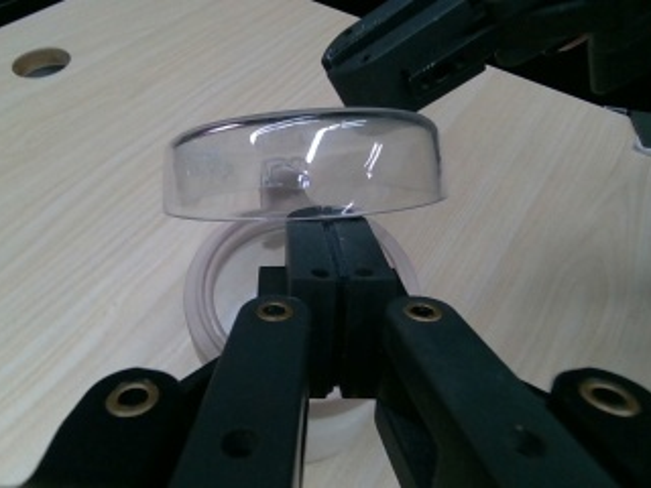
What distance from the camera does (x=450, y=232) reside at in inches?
11.39

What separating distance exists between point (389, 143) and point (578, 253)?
237 millimetres

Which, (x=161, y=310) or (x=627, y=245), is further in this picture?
(x=627, y=245)

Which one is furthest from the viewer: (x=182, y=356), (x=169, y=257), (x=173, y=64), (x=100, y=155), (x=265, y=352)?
(x=173, y=64)

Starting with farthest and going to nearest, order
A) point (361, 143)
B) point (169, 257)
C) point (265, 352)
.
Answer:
point (169, 257), point (361, 143), point (265, 352)

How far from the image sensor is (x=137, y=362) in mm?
218

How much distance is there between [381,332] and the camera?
0.262 ft

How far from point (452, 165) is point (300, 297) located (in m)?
0.27

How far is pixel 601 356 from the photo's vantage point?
246 millimetres

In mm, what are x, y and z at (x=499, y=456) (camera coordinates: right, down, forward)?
(19, 23, 49)

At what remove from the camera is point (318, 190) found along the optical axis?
10.2 cm

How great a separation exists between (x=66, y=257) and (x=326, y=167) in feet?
0.71

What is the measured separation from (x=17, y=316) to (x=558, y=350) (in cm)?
29.4

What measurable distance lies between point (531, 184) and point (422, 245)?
10.5cm

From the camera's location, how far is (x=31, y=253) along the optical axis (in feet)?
0.82

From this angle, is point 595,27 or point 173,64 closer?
point 595,27

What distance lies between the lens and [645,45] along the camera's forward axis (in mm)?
152

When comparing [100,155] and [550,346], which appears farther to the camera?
[100,155]

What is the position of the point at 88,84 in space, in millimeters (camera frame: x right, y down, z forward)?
(-200, -135, 355)

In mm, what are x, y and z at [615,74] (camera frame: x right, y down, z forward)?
(97, -57, 156)

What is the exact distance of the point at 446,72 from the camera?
0.448ft

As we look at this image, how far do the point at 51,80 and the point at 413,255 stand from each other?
1.086 feet

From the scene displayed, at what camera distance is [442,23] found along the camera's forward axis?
0.430 feet
